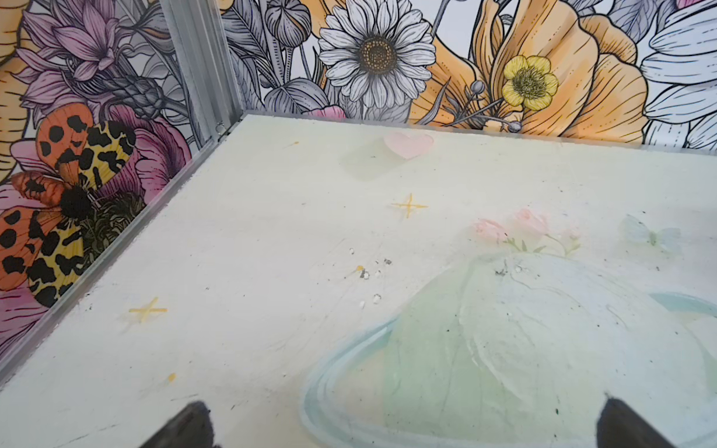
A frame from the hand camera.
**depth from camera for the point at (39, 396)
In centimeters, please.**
24.2

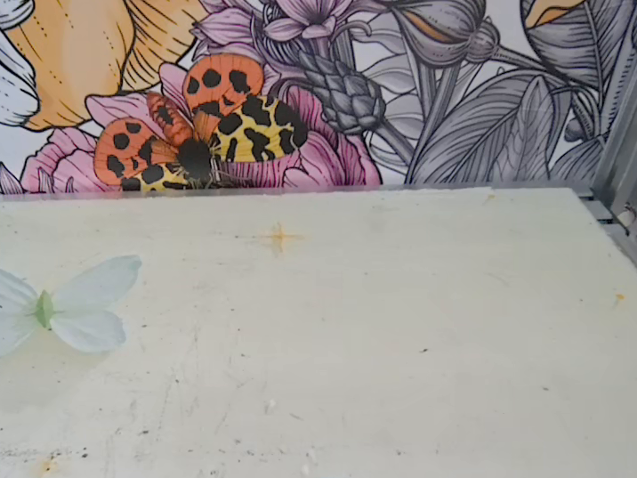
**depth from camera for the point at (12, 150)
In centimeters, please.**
42.1

